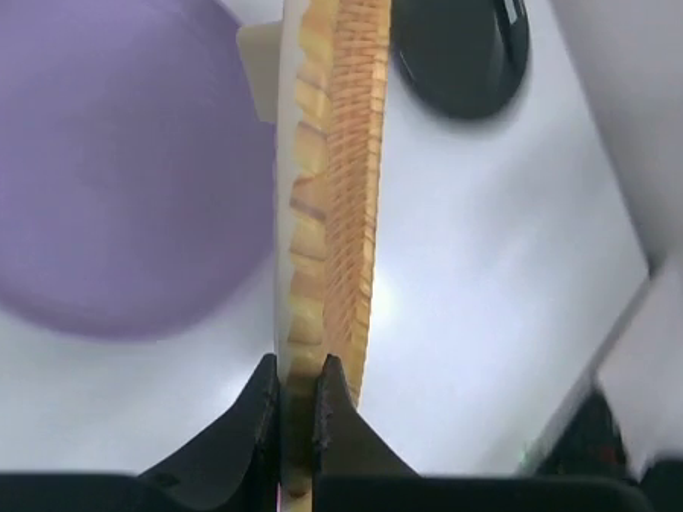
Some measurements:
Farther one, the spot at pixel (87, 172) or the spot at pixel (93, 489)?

spot at pixel (87, 172)

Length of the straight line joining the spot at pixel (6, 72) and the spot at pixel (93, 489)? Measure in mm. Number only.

305

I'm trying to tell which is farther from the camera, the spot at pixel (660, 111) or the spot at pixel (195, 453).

spot at pixel (660, 111)

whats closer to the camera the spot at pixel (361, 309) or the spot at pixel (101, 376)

spot at pixel (361, 309)

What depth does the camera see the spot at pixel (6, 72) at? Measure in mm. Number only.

282

